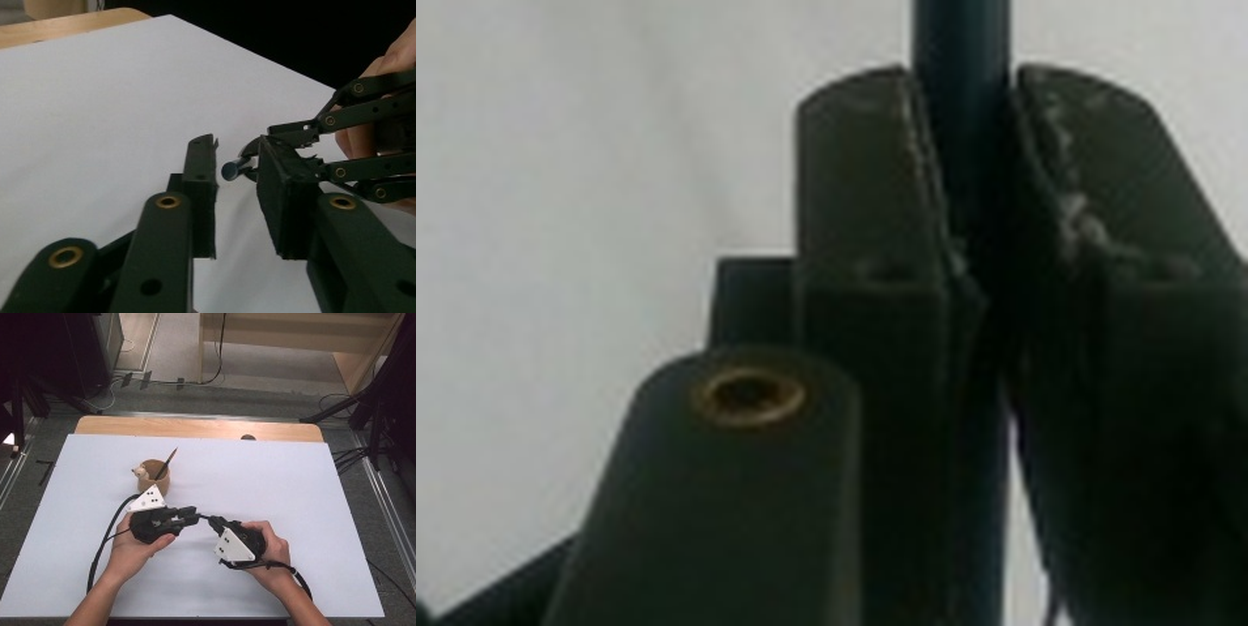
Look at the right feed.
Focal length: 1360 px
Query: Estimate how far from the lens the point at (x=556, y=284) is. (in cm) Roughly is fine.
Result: 18 cm
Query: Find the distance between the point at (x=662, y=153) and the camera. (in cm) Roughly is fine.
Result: 20 cm
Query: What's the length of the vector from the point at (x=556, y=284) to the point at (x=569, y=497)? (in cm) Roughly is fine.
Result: 3 cm
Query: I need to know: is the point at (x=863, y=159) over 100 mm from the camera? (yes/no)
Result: No
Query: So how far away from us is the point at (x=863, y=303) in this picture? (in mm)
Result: 73 mm
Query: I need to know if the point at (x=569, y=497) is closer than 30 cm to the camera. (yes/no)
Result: Yes
